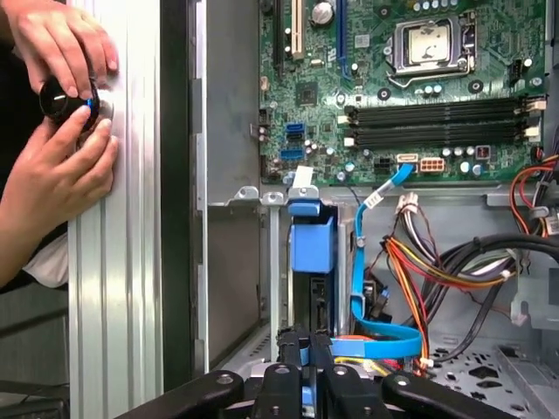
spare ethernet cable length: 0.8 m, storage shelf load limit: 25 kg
(1) What's the distance from my viewpoint to the point @ column 312, row 262? Use centimetres.
Solution: 19.6 cm
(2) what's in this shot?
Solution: A gripper reaches into an open computer case with a green motherboard and bundled cables, while a person's hands hold a small dark round object off to the left.
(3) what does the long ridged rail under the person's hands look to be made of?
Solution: Bare metal, probably aluminum.
(4) For this image, is the spot at pixel column 181, row 159 less than 12 cm away from the camera? (Y/N)
Solution: N
(5) From the camera, how far is the spot at pixel column 218, row 59? Use centimetres.
Solution: 27.7 cm
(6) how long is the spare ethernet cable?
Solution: The spare ethernet cable is 0.8 m long.
(7) Give me the depth of the point @ column 61, row 100. Use centimetres.
Solution: 39.3 cm
